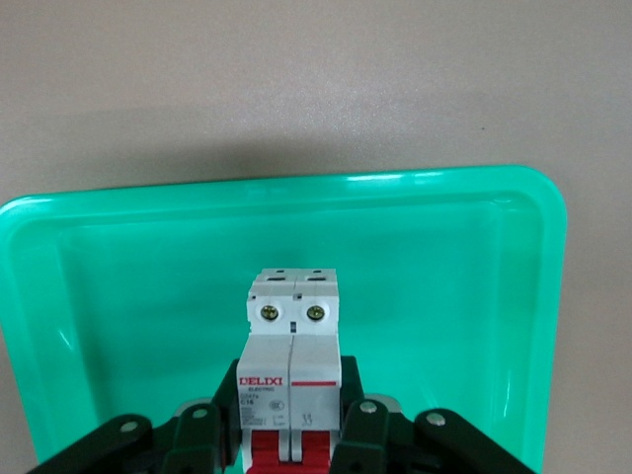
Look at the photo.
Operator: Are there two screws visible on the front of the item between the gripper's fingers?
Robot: Yes, two screws are visible on its front.
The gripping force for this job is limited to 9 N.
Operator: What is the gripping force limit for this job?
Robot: 9 N
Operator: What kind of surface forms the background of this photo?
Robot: The background is a plain, greyish-beige surface.
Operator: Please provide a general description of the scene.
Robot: A black gripper holds a white circuit breaker with red parts above a green rectangular tray. The tray rests on a plain greyish-beige surface. No other loose objects are visible in the tray.
Operator: Nearer to camera: the circuit breaker at 292,371, or the point at 296,165? Use a full sentence.
Robot: Between the circuit breaker at 292,371 and the point at 296,165, the lens is nearest to the circuit breaker at 292,371.
